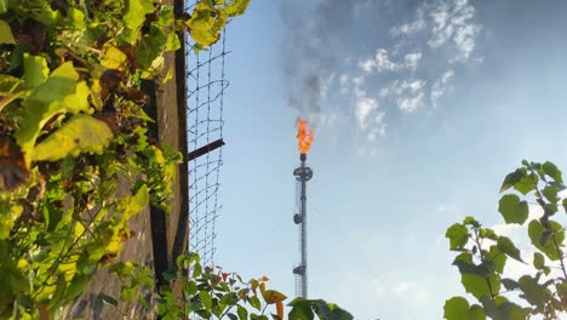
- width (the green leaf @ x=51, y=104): 65 mm
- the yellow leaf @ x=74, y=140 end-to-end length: 92 mm
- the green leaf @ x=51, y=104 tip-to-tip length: 105 mm
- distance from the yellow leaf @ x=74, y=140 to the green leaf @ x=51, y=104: 47 mm
